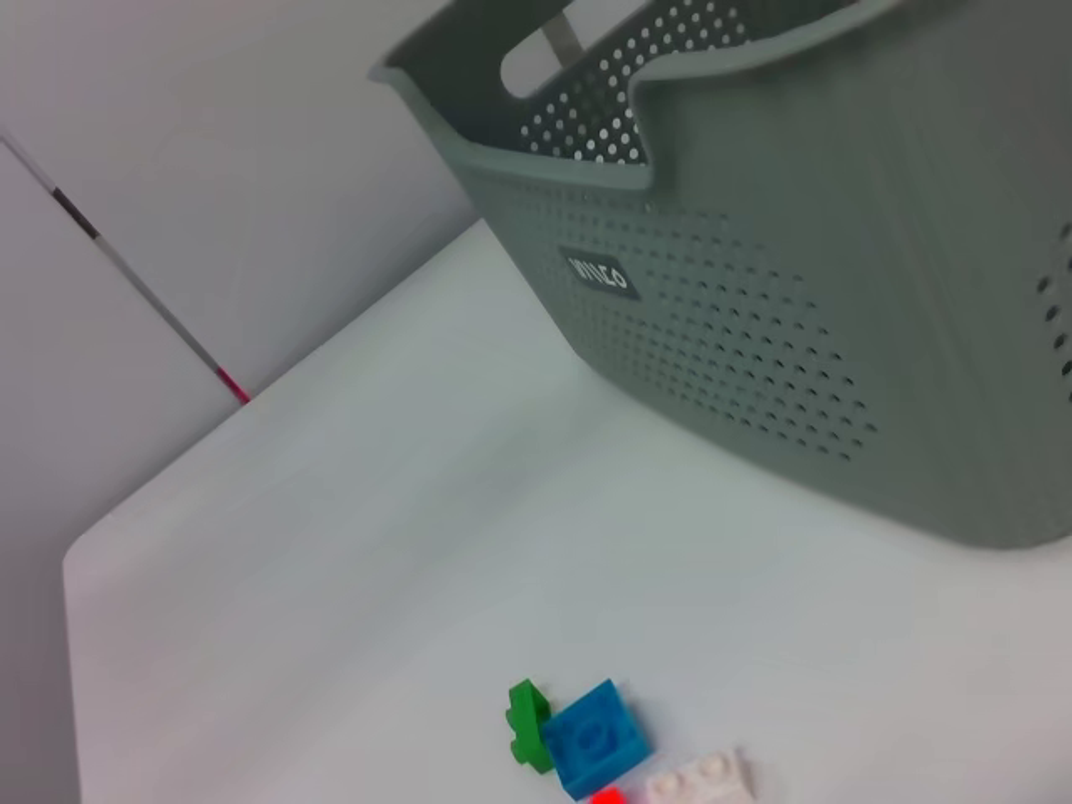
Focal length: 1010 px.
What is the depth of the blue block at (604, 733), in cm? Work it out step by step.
Real size ≈ 3.2 cm
Opposite edges: (555, 763), (632, 717)
Apparent size = √((632 − 555)² + (763 − 717)²) = 90 px
Distance from the camera = focal length × real size ÷ apparent size = 1010 × 3.2 ÷ 90 = 35.9 cm
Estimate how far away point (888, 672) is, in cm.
32.9
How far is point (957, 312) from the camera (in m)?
0.271
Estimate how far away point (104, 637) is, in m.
0.645
